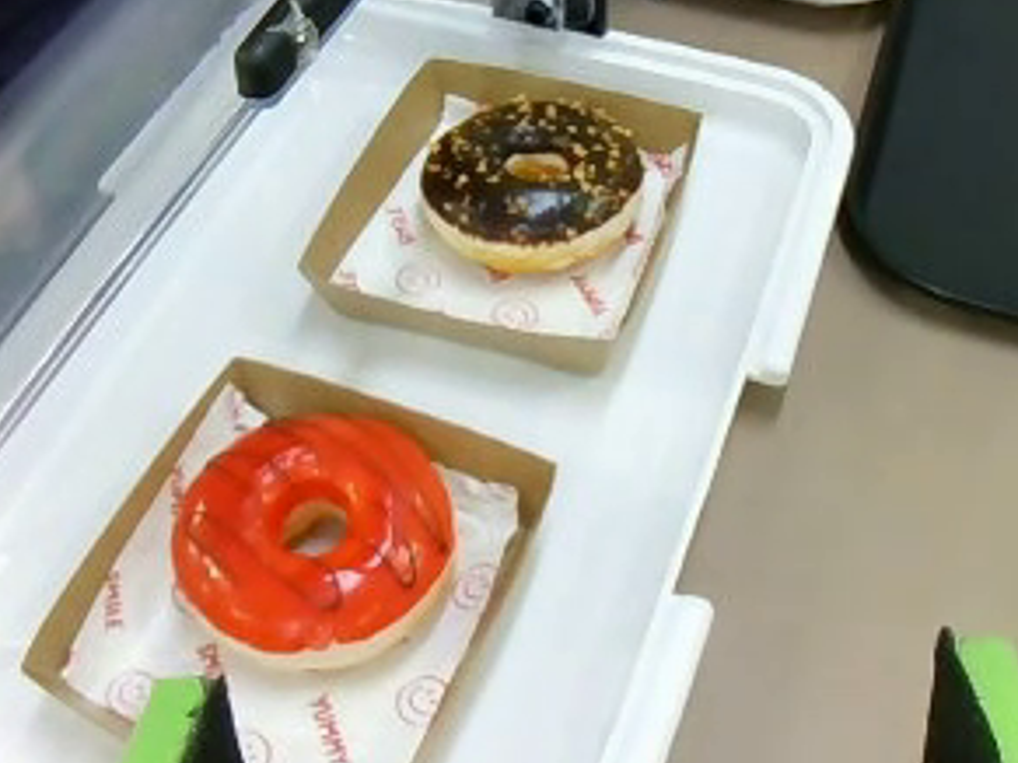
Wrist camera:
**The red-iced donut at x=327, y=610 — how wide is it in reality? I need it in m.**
It's about 0.094 m across.

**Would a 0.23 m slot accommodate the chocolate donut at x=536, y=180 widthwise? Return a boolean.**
True

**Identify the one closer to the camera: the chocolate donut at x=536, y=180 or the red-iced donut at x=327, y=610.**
That's the red-iced donut.

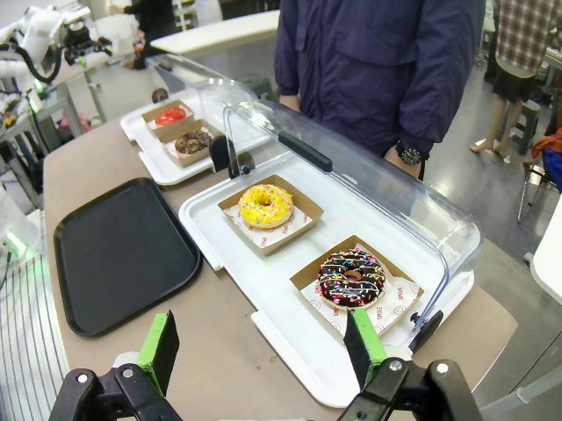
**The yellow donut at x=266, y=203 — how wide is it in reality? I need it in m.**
It's about 0.086 m across.

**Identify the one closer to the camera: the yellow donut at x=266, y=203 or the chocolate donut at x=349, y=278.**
That's the chocolate donut.

